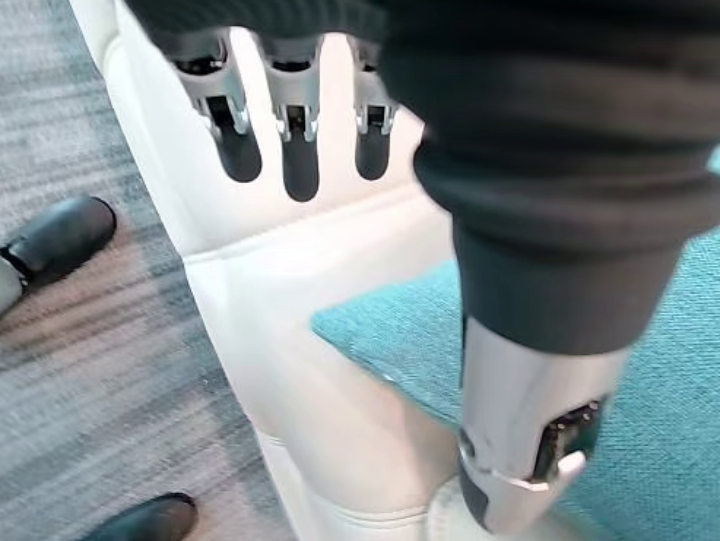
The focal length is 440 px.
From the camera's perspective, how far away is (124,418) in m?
0.55

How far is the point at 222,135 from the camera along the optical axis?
14.9 centimetres

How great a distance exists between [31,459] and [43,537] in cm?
8.7

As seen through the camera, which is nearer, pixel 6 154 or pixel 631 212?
pixel 631 212

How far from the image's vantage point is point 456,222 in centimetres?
6.4

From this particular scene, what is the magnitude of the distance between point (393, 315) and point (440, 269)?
0.04 metres

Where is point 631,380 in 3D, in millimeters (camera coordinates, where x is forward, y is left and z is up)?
(184, -115, -47)

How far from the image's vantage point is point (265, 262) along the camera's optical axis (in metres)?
0.27

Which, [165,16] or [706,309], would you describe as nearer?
[165,16]

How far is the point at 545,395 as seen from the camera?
0.07m

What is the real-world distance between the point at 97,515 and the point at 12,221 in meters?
0.36

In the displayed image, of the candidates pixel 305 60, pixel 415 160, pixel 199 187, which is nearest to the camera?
pixel 415 160

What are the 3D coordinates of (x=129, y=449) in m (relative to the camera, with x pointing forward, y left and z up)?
(0.545, 0.284, -0.219)

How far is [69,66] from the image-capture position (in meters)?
0.56

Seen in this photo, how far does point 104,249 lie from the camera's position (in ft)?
1.84

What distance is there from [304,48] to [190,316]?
21.29 inches

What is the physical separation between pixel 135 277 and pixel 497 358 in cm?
59.1

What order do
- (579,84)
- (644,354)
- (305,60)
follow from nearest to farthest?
(579,84), (305,60), (644,354)

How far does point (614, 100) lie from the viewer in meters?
0.05

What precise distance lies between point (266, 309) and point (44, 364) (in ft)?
1.32

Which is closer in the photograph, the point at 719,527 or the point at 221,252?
the point at 719,527

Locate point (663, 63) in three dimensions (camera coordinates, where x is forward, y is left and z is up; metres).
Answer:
(0.045, -0.031, 0.021)

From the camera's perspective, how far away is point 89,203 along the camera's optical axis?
1.807ft
